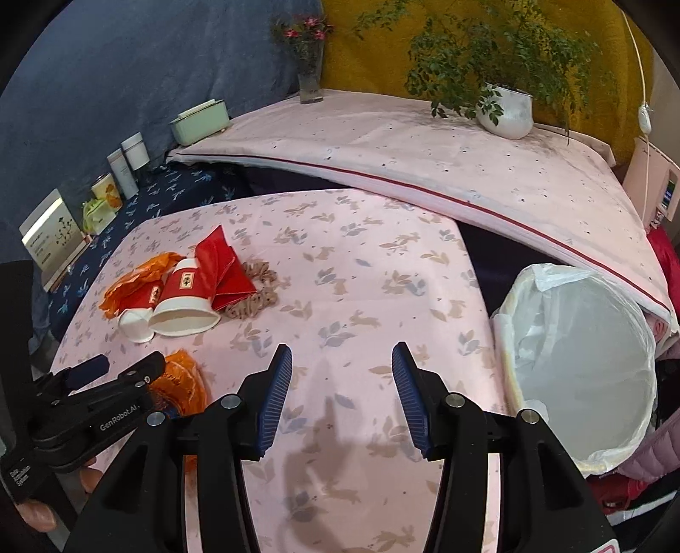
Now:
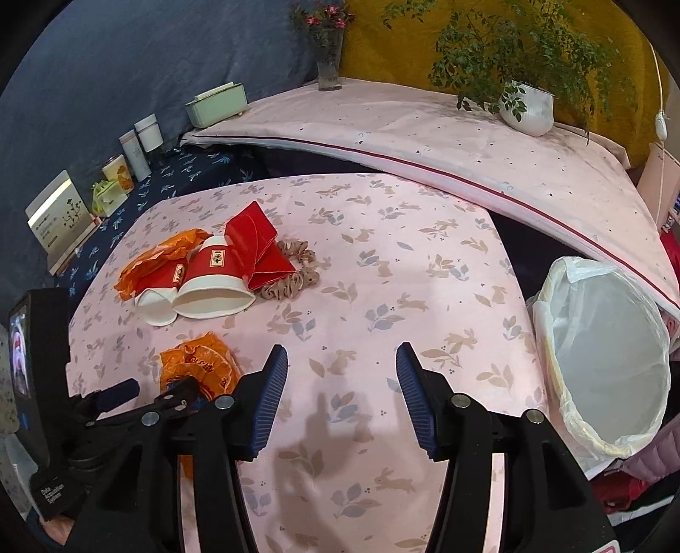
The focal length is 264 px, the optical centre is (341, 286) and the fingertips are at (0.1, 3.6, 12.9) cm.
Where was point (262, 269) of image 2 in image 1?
[223, 290]
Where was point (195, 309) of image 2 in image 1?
[169, 327]
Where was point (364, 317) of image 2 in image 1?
[316, 335]
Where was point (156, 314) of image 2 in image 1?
[136, 332]
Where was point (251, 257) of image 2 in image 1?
[214, 280]
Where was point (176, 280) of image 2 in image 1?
[152, 301]
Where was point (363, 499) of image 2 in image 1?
[310, 505]
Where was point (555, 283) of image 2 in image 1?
[521, 293]
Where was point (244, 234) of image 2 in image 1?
[210, 257]
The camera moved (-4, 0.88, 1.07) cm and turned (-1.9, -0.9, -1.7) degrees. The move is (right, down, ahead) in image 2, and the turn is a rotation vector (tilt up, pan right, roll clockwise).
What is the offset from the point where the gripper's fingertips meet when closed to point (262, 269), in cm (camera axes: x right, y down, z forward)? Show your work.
Match in image 1: (223, 290)
Lens distortion: too large to triangulate
Depth ≈ 23.8 cm
Right of the camera ≈ -7.4 cm
Down from the camera ≈ -1.6 cm
Offset = (right, down, depth) - fingertips = (-7.4, -1.6, 23.8) - (0.1, 3.6, 12.9) = (-7.5, -5.2, 10.9) cm
If I closed now, would that point be between the fingertips? no
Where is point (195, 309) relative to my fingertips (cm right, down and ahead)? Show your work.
Match in image 1: (169, 327)
Lens distortion: too large to triangulate
Depth ≈ 23.7 cm
Right of the camera ≈ -14.8 cm
Down from the camera ≈ 2.3 cm
Offset = (right, down, depth) - fingertips = (-14.8, 2.3, 23.7) - (0.1, 3.6, 12.9) = (-14.9, -1.3, 10.8) cm
If I closed now, would that point be between the fingertips? no
